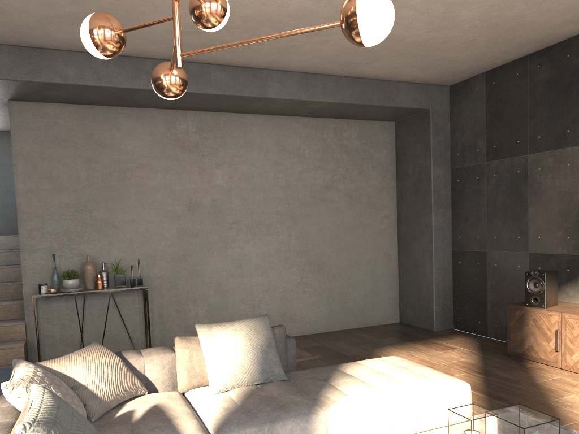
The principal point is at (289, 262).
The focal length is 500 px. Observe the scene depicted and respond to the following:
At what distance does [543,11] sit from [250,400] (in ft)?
12.5

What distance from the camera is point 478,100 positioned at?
5768mm

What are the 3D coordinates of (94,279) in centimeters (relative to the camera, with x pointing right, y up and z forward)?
(-203, -17, 522)

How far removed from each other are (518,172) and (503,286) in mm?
1264

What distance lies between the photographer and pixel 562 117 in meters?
4.81

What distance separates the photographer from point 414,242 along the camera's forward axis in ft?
21.5

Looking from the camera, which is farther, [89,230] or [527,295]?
[89,230]

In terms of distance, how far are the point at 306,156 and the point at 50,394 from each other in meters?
4.82

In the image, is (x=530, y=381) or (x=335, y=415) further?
(x=530, y=381)

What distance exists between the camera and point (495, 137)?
5.58m

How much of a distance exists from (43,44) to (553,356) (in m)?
5.27

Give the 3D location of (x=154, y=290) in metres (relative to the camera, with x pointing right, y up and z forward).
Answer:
(-1.52, -0.31, 5.63)

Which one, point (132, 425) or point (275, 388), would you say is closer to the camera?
point (132, 425)

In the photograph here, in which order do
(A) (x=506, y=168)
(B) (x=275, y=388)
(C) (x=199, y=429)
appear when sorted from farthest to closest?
(A) (x=506, y=168) > (B) (x=275, y=388) > (C) (x=199, y=429)

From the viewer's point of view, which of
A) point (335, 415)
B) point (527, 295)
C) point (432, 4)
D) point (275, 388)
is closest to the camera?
point (335, 415)

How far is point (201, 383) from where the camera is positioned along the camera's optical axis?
3.33 metres

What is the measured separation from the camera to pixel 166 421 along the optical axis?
2.68 metres

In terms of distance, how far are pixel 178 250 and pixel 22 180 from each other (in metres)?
1.73

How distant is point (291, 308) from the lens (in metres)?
6.31

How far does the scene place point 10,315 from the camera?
5.30m

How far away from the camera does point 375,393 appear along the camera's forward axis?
3055mm

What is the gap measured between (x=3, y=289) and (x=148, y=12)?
3.48 metres

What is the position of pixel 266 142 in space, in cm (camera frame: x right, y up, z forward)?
(-28, 146, 606)
